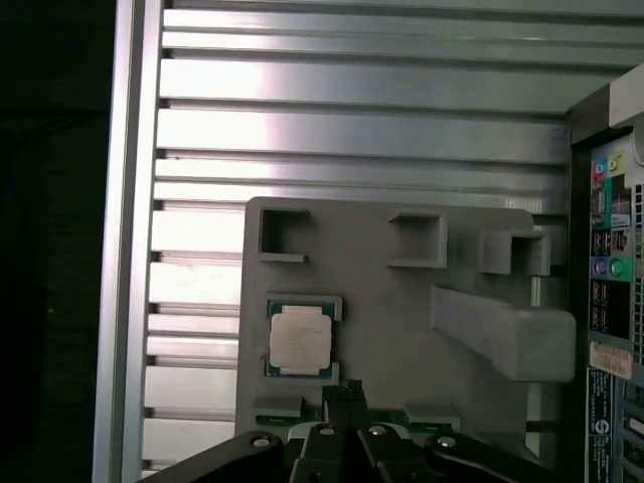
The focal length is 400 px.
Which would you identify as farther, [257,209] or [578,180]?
[578,180]

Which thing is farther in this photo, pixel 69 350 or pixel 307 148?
pixel 69 350

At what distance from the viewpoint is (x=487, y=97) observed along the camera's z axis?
0.31 meters

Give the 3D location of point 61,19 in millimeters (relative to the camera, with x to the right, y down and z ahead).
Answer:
(-756, -663, 1157)

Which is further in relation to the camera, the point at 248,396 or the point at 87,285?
the point at 87,285

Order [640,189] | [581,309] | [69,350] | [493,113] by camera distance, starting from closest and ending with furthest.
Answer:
[640,189]
[581,309]
[493,113]
[69,350]

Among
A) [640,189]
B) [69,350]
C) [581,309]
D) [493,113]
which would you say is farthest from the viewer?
[69,350]

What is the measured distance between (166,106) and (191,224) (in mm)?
96

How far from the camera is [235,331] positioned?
30.6 centimetres

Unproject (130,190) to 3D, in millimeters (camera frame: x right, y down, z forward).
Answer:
(-148, -43, 309)

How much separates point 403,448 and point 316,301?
0.622 feet

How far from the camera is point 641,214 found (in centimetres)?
24.4

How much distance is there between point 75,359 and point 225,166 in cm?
112.2

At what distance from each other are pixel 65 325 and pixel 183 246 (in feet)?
3.54

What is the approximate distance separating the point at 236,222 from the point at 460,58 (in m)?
0.22

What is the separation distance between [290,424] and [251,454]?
0.614 feet

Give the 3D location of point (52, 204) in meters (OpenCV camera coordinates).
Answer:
(-0.778, -0.119, 1.152)

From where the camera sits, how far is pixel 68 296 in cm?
115.1

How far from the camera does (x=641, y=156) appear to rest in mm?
246

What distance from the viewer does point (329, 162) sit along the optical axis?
310 mm

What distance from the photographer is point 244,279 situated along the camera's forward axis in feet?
0.98

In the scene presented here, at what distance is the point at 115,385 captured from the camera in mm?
305

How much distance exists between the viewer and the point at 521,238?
270 millimetres
